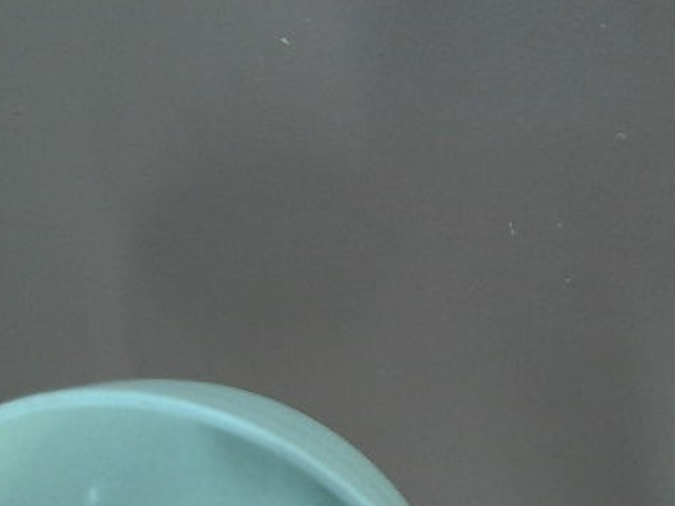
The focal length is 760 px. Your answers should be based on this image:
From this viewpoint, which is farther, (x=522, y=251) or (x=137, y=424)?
(x=522, y=251)

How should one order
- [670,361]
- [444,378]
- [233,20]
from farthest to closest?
[233,20] → [444,378] → [670,361]

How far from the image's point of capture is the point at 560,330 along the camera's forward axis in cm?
28.3

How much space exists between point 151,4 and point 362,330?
0.525 feet

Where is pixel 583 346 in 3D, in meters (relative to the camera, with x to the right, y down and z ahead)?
(0.093, 0.035, 0.281)

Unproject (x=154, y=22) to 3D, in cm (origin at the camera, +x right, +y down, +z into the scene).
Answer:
(-7.5, -9.5, 32.9)

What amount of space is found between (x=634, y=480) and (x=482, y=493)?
58mm

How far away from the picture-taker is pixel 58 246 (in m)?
0.343

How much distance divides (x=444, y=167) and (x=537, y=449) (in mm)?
115

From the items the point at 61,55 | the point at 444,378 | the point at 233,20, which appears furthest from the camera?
the point at 61,55

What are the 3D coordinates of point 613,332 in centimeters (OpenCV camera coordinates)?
(10.3, 3.0, 27.8)

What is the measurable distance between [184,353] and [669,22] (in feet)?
0.754

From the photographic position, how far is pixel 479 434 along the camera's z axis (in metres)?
0.292

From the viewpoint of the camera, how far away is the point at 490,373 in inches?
11.45

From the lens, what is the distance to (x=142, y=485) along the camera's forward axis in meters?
0.203

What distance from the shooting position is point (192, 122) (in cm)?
32.5

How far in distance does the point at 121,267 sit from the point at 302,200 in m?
0.086

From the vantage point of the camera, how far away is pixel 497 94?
11.38 inches

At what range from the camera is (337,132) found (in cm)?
30.7

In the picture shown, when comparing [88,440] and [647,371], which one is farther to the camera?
[647,371]

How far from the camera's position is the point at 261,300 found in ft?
1.041

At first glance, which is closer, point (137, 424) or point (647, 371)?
point (137, 424)

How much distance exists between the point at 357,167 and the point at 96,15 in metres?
0.130
